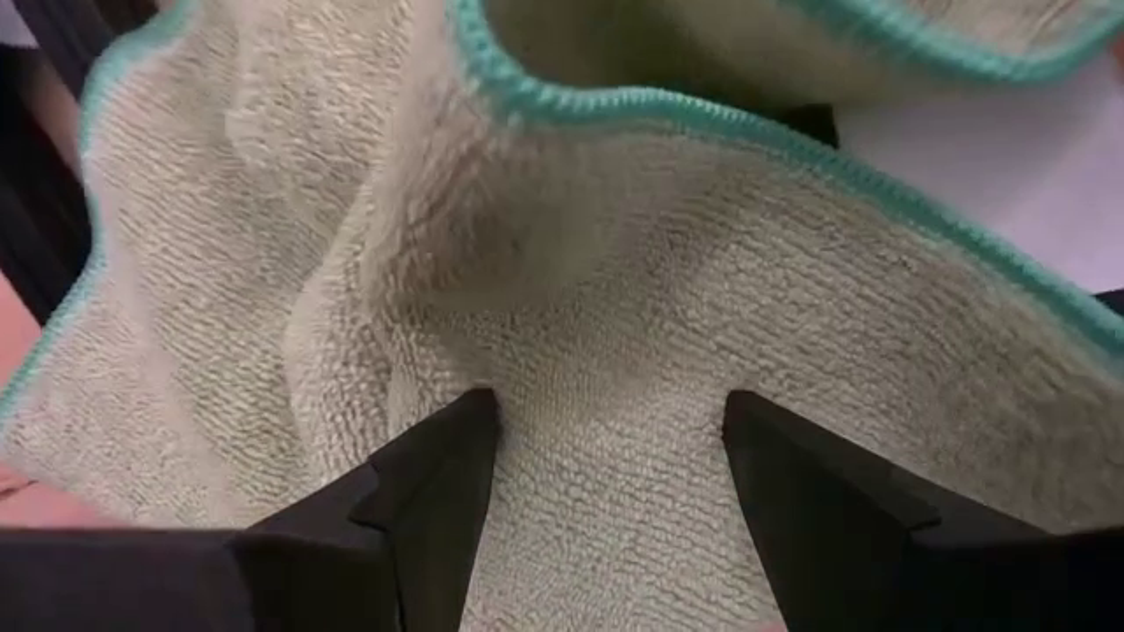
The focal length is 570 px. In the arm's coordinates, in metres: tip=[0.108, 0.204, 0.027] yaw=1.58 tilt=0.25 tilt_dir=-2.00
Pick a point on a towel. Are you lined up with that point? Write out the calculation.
Towel: pixel (443, 195)
Spot straight below the gripper: (625, 400)
Offset right in the image ≈ -0.031 m
Offset up in the image ≈ 0.042 m
Image right, in the arm's axes = (cos(yaw), sin(yaw)) = (cos(1.58), sin(1.58)) = (-0.009, 1.000)
Image up, in the arm's axes = (-sin(yaw), cos(yaw)) = (-1.000, -0.009)
Move = offset right × image right + offset up × image up = -0.031 × (-0.009, 1.000) + 0.042 × (-1.000, -0.009) = (-0.042, -0.031) m
Goal = tip + move = (0.108, 0.204) + (-0.042, -0.031) = (0.066, 0.173) m
Distance to move = √((-0.042)² + (-0.031)²) = 0.052 m
Lined up (within 0.02 m)? 0.052 ≥ 0.02, so no
